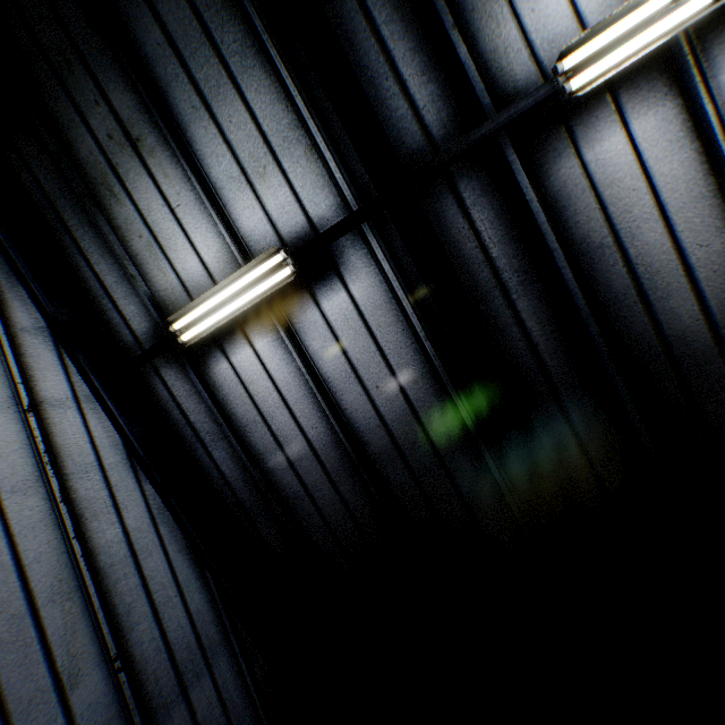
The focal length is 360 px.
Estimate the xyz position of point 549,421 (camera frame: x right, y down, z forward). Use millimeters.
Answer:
(2049, 650, 3961)

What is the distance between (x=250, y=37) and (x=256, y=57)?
0.18m

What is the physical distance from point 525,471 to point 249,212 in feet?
13.3

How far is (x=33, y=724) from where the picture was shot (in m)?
2.93

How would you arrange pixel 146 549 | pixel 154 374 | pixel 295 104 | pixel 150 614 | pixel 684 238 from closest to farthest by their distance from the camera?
1. pixel 684 238
2. pixel 295 104
3. pixel 150 614
4. pixel 146 549
5. pixel 154 374

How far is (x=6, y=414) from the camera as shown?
3678 mm

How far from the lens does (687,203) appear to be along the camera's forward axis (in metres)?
3.24

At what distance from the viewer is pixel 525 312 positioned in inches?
148

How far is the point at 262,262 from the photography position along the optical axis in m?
3.79

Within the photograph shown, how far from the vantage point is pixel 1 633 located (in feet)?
9.83

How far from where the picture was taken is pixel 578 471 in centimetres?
402

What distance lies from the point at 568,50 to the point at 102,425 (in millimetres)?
5978

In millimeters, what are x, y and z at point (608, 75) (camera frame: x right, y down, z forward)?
(1886, -2199, 2775)

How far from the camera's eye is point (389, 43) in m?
3.45

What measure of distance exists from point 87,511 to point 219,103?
15.2 feet

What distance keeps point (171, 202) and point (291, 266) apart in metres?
1.92

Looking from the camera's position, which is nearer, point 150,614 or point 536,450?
point 536,450

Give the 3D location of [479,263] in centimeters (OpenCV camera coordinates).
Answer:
(121, -102, 373)

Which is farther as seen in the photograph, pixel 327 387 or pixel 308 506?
pixel 308 506

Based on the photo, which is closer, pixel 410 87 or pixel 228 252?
pixel 410 87

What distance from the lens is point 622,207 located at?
335 centimetres

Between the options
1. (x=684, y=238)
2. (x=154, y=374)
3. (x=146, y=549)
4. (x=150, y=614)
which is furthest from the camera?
(x=154, y=374)

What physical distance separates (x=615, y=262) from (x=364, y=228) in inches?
98.1
